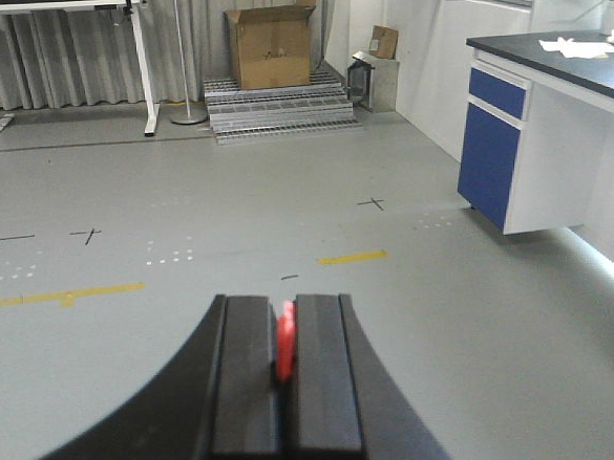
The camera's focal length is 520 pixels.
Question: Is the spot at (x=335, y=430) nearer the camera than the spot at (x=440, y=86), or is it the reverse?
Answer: the spot at (x=335, y=430)

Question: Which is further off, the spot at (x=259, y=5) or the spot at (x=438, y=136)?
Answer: the spot at (x=259, y=5)

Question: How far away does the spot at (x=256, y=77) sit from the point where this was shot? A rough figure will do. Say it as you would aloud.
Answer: three hundred thirty-four centimetres

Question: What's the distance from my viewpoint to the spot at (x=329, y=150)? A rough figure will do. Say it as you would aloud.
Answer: two hundred ninety-eight centimetres

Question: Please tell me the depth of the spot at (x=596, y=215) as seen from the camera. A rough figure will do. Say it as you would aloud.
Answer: one hundred ninety-eight centimetres

